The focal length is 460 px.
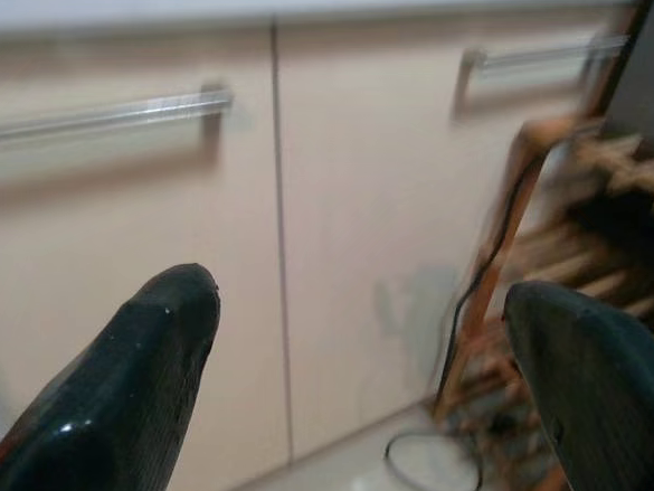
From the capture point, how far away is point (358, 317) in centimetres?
58.7

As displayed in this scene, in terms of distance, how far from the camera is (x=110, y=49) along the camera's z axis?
0.28 metres

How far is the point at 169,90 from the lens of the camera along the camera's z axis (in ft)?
0.99

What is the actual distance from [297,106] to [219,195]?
97mm

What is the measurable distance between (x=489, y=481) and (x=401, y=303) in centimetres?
45.9

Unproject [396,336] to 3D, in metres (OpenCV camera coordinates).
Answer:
(0.101, 0.133, 0.665)

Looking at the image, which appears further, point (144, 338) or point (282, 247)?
point (282, 247)

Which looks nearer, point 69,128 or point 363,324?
point 69,128

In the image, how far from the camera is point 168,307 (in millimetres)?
75

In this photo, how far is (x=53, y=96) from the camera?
277 millimetres

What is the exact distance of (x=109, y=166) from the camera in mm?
321

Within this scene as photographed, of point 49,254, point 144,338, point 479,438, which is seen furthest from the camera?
point 479,438

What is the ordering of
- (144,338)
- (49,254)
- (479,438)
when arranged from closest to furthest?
(144,338)
(49,254)
(479,438)

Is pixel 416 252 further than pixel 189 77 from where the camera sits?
Yes

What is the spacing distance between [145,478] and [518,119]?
49.8cm

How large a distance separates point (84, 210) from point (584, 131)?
1.733 ft

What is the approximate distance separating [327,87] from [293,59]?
3.9cm

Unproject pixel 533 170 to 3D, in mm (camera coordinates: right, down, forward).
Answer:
(248, -90, 543)

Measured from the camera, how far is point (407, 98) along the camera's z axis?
1.321 feet

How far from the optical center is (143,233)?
370 mm

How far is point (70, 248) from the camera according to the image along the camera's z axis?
35.2 centimetres

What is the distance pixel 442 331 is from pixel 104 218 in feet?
1.75

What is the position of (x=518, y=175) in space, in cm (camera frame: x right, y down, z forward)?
(22.7, -8.4, 53.8)
